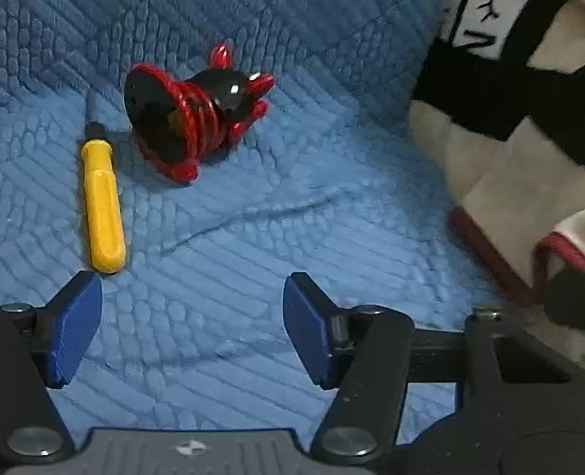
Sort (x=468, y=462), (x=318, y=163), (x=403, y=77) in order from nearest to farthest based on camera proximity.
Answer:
(x=468, y=462)
(x=318, y=163)
(x=403, y=77)

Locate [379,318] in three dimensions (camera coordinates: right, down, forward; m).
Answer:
(0.018, 0.016, 0.106)

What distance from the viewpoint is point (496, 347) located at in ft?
0.31

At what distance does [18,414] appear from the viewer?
6.4cm

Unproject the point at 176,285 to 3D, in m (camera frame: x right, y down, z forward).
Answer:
(-0.062, 0.026, 0.284)

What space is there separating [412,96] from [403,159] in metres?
0.07

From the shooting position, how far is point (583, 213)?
0.28m

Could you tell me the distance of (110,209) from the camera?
283mm

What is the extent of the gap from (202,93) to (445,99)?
0.21 meters

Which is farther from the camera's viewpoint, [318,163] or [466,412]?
[318,163]

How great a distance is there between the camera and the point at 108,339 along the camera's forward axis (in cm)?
24.7

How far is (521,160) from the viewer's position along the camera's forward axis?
34.3 centimetres

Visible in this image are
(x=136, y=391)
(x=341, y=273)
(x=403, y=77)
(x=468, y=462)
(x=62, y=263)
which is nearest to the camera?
(x=468, y=462)

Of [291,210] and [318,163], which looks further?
[318,163]

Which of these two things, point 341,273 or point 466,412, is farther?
point 341,273

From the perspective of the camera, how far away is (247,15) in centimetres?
35.8

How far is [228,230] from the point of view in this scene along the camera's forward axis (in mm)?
321

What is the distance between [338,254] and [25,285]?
18.7 centimetres

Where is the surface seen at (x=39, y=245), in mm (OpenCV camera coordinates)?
(-136, 7, 268)

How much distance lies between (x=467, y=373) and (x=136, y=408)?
0.18 m

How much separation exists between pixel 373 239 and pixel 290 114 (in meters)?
0.12

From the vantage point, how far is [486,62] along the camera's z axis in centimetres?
37.4
